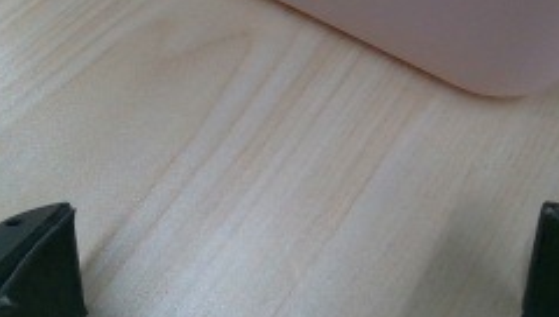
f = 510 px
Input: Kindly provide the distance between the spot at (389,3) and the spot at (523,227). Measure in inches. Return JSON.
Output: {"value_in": 2.8}
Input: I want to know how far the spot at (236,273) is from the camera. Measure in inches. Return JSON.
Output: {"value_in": 5.0}
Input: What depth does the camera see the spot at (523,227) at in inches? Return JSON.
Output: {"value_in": 5.4}
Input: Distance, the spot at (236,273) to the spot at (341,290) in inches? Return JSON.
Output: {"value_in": 1.1}
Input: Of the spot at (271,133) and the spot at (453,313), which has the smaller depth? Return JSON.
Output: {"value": "spot at (453,313)"}
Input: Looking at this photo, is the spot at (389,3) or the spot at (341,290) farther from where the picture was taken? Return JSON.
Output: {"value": "spot at (389,3)"}
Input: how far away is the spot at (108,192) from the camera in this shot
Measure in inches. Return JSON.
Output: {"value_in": 5.3}
